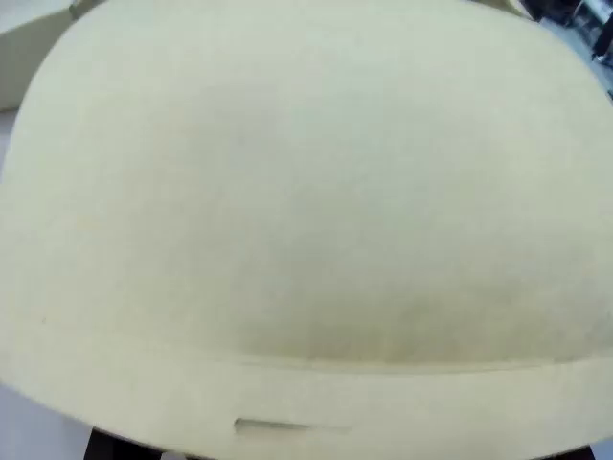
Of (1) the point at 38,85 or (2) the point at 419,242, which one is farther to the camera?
(1) the point at 38,85

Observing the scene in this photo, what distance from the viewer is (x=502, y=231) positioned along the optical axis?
8.1cm

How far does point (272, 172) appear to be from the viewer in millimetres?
90

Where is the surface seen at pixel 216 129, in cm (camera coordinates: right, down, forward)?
(-2.7, -3.1, 9.8)

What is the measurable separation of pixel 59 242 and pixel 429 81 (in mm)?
130

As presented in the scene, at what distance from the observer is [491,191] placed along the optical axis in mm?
86

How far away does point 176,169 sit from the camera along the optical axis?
0.093 metres

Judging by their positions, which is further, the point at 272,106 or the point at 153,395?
the point at 272,106

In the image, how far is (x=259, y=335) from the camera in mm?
76

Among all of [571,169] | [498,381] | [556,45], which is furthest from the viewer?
[556,45]

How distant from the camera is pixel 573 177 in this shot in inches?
3.43

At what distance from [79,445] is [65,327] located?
0.350 ft

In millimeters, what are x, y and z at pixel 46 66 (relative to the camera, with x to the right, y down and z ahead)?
(-113, -73, 108)

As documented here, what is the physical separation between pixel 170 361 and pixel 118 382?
15 mm

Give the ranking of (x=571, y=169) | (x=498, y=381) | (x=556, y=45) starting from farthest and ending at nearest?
(x=556, y=45)
(x=571, y=169)
(x=498, y=381)

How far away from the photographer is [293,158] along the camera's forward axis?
92mm

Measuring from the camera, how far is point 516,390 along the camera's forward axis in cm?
6.5

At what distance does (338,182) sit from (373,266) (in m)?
0.024

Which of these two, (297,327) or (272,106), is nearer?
(297,327)

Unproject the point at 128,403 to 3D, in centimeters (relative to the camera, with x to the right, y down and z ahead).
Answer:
(-4.3, 4.1, 6.9)

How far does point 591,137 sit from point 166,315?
6.05 inches

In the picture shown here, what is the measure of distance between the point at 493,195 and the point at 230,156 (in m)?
0.074

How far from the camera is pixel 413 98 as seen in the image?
4.00 inches
